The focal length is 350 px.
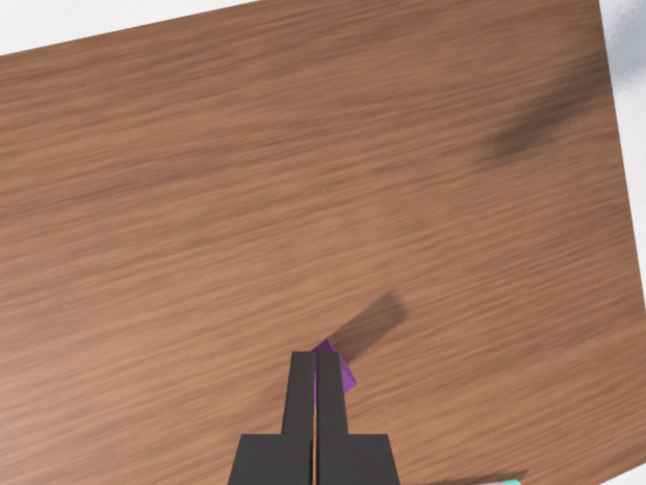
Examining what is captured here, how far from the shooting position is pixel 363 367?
9.97 inches

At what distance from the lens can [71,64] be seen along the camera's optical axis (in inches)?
7.96

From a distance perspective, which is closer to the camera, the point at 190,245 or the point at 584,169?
the point at 190,245

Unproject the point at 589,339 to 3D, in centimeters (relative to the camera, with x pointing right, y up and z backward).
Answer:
(22.0, -8.0, -28.4)

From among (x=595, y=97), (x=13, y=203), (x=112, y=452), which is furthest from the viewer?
(x=595, y=97)

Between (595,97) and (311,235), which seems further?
(595,97)

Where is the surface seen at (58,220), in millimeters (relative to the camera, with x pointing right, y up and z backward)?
(-160, 14, -210)

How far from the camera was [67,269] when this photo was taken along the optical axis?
0.213 m

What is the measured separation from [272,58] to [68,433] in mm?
274

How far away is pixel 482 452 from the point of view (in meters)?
0.278

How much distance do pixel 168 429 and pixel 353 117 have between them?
0.805 ft

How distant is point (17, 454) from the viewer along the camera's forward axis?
21.9 cm

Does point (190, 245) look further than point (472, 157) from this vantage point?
No

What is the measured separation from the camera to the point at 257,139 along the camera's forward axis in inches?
8.82

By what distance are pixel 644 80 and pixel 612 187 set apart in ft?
0.281

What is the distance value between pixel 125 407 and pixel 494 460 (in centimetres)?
28.4

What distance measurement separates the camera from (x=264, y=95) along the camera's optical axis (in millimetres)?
222

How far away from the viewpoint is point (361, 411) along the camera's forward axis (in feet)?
0.842

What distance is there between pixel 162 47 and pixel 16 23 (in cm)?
7.8

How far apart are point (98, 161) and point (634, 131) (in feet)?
1.275

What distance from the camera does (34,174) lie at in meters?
0.205

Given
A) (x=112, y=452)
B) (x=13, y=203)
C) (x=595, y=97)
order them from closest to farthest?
(x=13, y=203)
(x=112, y=452)
(x=595, y=97)

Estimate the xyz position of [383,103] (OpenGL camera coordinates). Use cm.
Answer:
(4.1, 9.5, -23.5)
